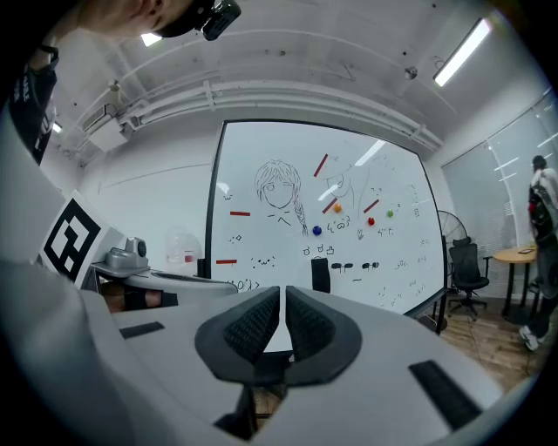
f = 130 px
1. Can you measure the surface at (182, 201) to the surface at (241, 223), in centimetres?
around 125 cm
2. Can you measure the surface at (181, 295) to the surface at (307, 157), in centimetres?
around 53 cm
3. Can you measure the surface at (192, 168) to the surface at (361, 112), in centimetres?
around 218 cm
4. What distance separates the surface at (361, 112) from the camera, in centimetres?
around 122 cm
